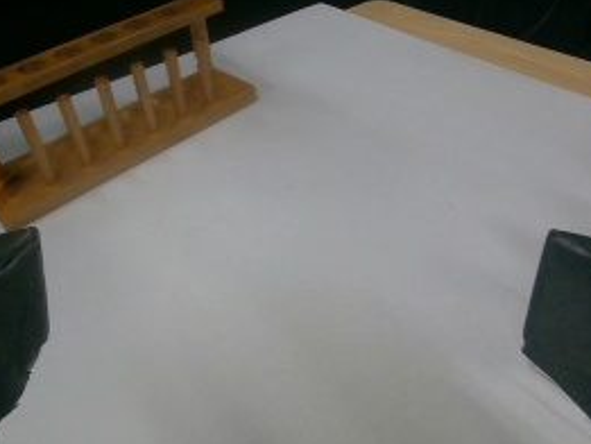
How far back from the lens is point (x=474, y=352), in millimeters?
I'd estimate 256 millimeters.
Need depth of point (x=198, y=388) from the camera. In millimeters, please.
242 millimeters, roughly.
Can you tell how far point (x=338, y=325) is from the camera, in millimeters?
It's roughly 269 millimeters from the lens.
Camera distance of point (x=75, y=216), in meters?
Close to 0.342 meters.
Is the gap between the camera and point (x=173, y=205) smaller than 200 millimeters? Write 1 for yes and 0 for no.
0
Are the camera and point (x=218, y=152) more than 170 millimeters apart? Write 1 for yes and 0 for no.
1
